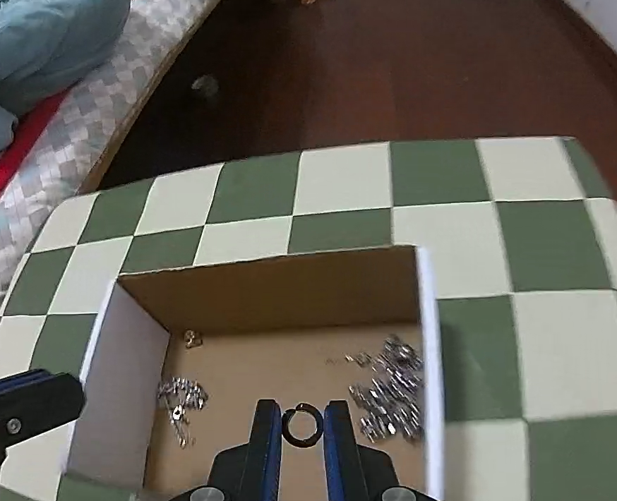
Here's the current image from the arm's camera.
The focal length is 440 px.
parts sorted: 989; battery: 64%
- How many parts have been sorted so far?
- 989 parts
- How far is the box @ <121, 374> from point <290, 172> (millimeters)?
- 218 millimeters
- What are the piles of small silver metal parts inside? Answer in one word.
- Box
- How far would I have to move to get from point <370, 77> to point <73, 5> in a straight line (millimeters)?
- 967 millimeters
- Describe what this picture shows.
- A gripper holds a dark ring over an open cardboard box with piles of small metal parts inside, on a green and white checkered surface.
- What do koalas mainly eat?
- Koalas mainly eat eucalyptus leaves.
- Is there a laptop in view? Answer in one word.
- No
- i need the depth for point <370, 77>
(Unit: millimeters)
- 1287 millimeters
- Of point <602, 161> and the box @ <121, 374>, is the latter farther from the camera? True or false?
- false
